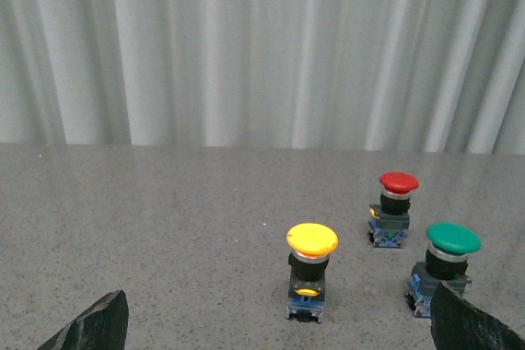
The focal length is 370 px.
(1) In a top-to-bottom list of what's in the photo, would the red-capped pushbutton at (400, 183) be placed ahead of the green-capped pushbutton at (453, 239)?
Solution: Yes
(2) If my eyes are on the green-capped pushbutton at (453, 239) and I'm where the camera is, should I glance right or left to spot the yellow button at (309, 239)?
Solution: Left
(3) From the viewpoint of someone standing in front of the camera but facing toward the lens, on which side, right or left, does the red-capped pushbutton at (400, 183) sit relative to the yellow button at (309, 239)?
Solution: Left
